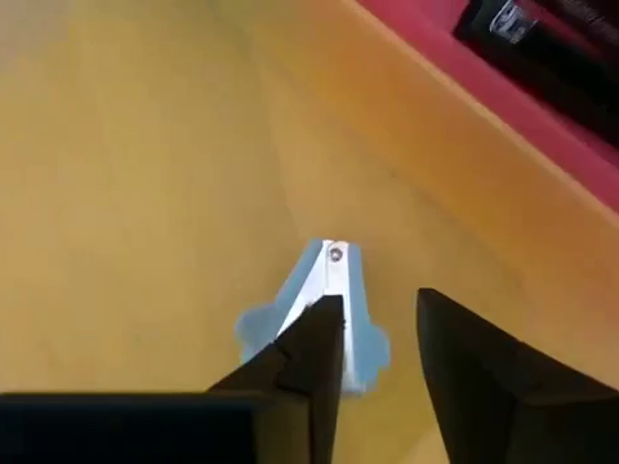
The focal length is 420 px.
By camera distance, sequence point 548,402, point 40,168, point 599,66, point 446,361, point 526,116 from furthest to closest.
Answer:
point 40,168 > point 526,116 > point 599,66 > point 446,361 > point 548,402

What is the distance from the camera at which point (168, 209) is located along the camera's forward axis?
0.585 feet

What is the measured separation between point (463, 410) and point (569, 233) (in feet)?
0.39

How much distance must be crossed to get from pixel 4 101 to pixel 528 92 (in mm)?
223

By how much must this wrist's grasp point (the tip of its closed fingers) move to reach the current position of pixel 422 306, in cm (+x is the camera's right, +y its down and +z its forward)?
(0.8, -0.2, -1.2)

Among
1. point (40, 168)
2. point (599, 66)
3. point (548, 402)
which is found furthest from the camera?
point (40, 168)

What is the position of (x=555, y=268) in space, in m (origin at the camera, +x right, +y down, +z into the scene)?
(0.096, 0.014, 0.156)

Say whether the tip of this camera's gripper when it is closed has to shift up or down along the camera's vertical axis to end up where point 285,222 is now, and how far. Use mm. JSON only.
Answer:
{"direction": "up", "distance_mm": 23}

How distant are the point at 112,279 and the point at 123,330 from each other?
0.02 m

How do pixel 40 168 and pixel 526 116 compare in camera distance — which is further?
pixel 40 168

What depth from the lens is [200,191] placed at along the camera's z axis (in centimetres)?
17.8

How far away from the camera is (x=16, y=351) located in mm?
176

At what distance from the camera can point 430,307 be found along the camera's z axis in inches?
3.55

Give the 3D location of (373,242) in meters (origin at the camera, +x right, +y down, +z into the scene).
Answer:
(0.026, 0.004, 0.166)

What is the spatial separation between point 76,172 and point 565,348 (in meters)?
0.21

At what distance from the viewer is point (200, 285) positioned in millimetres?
172

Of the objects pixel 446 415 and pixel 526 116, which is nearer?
pixel 446 415

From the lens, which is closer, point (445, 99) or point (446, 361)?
point (446, 361)

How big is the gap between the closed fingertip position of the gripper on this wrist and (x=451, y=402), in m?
0.03

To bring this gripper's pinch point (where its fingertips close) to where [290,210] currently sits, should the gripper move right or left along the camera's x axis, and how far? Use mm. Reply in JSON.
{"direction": "left", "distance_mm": 26}

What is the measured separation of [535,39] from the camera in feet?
0.48

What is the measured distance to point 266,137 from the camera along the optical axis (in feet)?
0.58

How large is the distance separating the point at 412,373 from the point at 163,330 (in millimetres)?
99

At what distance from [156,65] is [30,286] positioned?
0.355 feet

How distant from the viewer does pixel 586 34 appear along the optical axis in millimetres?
130

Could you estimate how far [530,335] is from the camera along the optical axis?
15.2cm

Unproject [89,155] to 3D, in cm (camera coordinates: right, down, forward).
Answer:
(-9.4, -3.3, 18.6)
